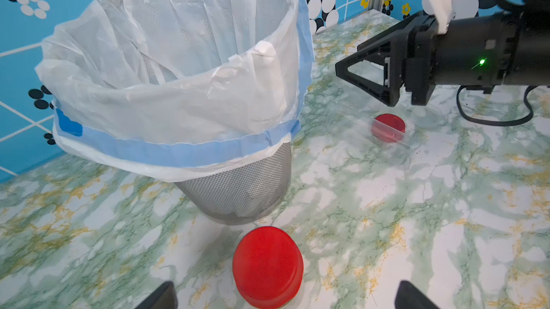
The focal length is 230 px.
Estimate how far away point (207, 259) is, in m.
0.365
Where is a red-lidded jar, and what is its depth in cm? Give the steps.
Location: (268, 266)
Edge pixels: (236, 285), (299, 250)
Apparent size = √((299 - 236)² + (285 - 250)²) = 72 px
Real size ≈ 6.8 cm
Depth = focal length · real size / apparent size = 230 · 6.8 / 72 = 21.7 cm
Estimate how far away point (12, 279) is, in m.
0.371
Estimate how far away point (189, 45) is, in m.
0.350
